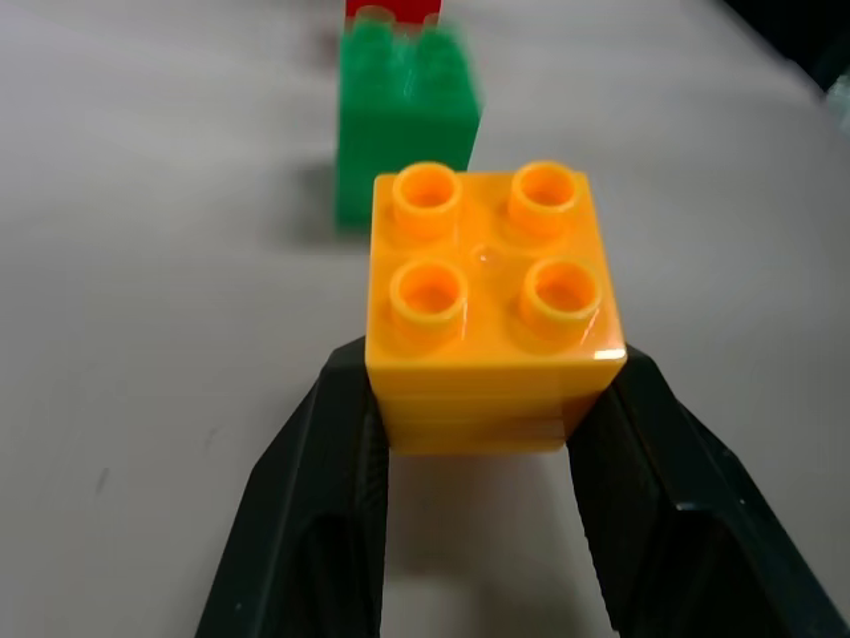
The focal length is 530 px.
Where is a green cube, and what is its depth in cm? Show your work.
Location: (407, 118)
Opposite edges: (338, 115), (479, 119)
Size in pixels = √((479 − 338)² + (119 − 115)²) = 141 px
Physical size ≈ 3.2 cm
Depth = focal length × physical size / size in pixels = 530 × 3.2 / 141 = 12.0 cm
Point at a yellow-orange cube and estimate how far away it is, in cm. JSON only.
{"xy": [485, 306], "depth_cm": 7.1}
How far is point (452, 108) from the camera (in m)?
0.118
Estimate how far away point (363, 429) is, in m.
0.069
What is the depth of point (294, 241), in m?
0.139
